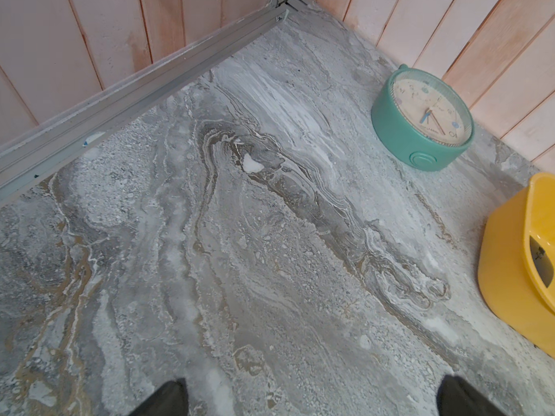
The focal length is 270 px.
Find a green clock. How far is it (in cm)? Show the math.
Location: (420, 114)
Opposite edges: (384, 83), (457, 156)
Size in the image = sqrt((457 - 384)**2 + (156 - 83)**2) = 103 px
Physical size ~ 11.3 cm
Distance = focal length * physical size / size in the image = 270 * 11.3 / 103 = 29.6 cm
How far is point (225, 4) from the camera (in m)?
0.371
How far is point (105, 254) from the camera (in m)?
0.186
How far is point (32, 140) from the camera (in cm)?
24.7
